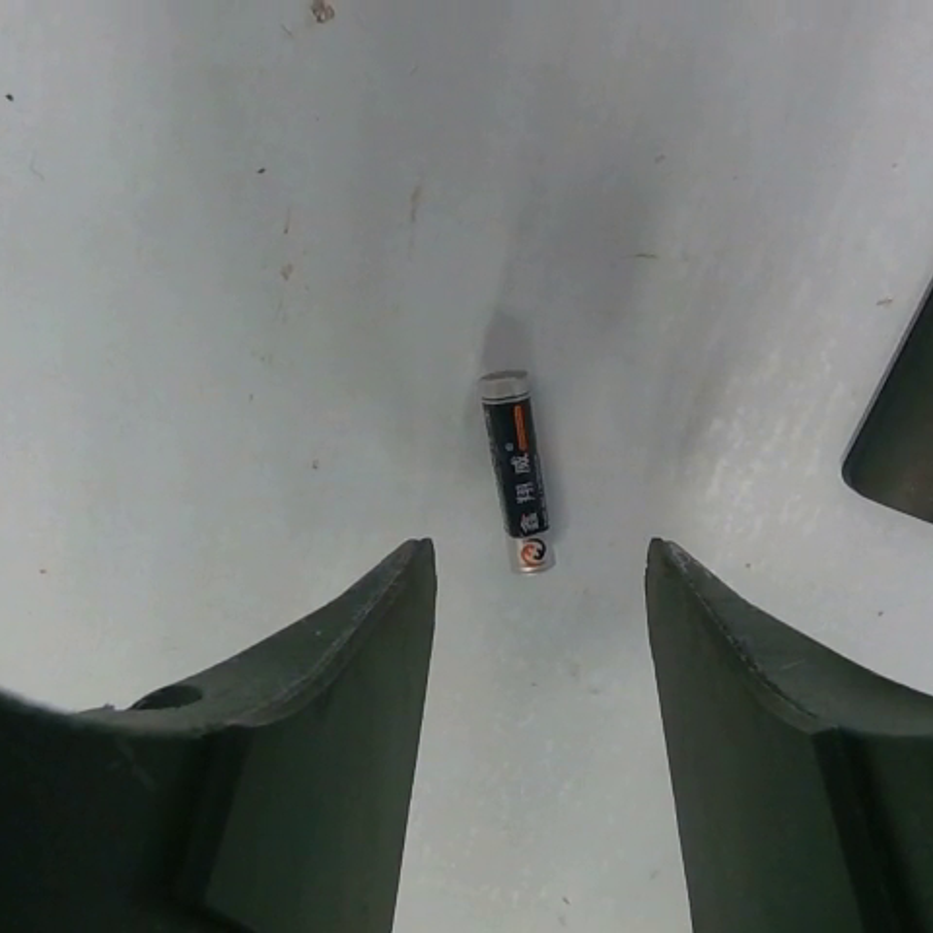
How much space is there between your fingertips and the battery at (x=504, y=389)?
0.034 m

